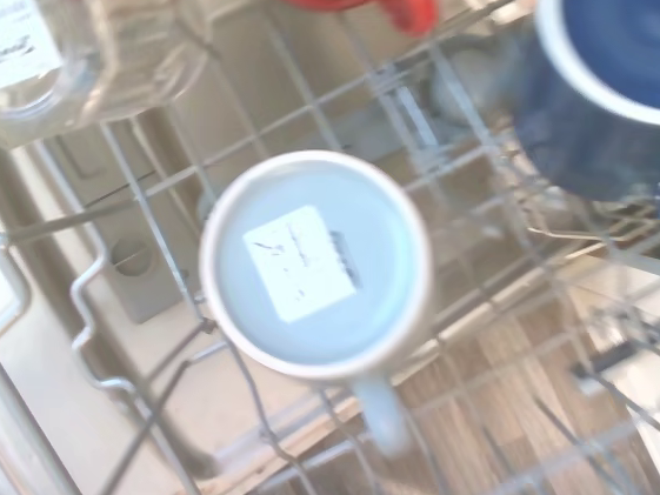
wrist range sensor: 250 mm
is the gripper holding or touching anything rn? No gripper is visible in the photo, and nothing appears to be held.
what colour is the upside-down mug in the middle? Light blue
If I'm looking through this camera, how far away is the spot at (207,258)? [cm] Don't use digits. Twenty-four centimetres
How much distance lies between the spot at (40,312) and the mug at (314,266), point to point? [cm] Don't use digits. Thirty-seven centimetres
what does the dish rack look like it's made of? It looks like metal wire, possibly with a coating.
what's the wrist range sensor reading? 250 mm
